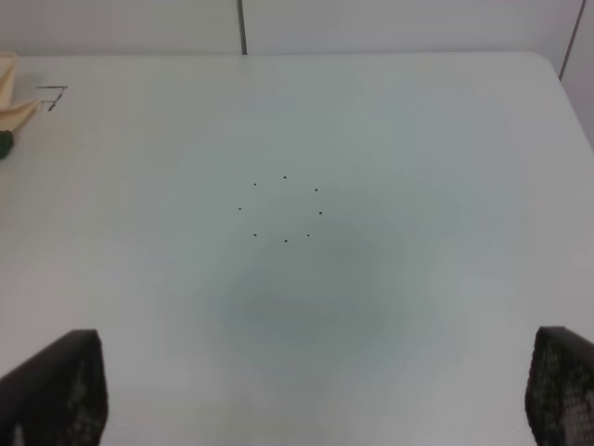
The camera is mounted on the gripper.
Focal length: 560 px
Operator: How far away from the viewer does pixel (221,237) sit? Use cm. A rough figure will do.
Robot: About 50 cm.
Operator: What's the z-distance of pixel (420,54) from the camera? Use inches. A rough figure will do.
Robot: About 28 in.
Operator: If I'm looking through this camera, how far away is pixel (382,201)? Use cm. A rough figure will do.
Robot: About 53 cm.
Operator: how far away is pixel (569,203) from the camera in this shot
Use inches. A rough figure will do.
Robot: About 21 in.
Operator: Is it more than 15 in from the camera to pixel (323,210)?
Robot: Yes.
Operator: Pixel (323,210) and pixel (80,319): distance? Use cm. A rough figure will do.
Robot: About 23 cm.
